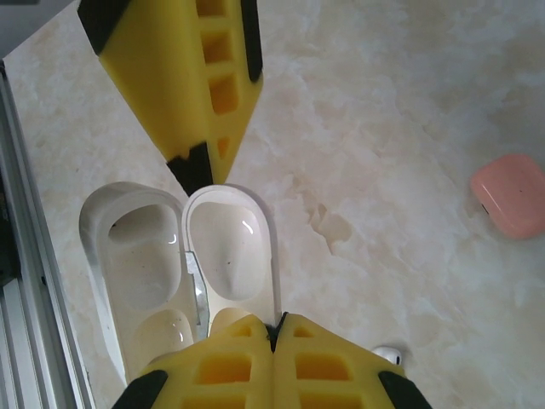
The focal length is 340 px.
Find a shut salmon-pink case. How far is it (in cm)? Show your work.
Position in the image: (511, 194)
Opposite edges: (493, 160), (541, 231)
Apparent size = sqrt((541 - 493)^2 + (231 - 160)^2) = 86 px
Actual size ≈ 5.9 cm
Depth = focal length * actual size / apparent size = 340 * 5.9 / 86 = 23.3 cm
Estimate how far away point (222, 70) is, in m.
0.089
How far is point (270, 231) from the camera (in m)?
0.075
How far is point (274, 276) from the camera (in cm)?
7.8
